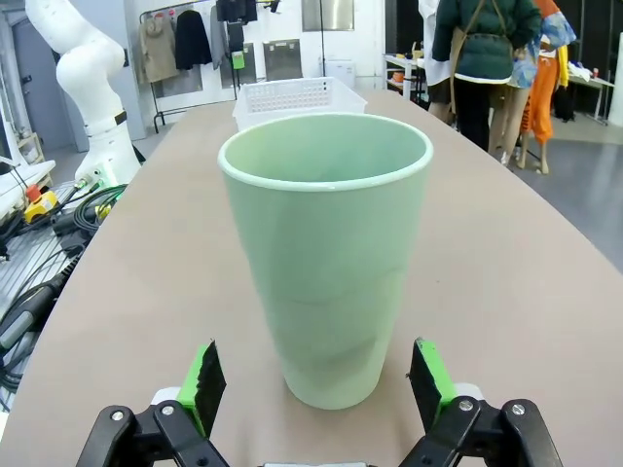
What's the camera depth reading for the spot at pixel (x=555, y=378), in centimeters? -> roughly 20.3 centimeters
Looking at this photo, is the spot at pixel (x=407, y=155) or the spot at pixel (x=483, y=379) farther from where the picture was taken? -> the spot at pixel (x=483, y=379)
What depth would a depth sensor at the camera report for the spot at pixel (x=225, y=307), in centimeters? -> roughly 28.6 centimeters
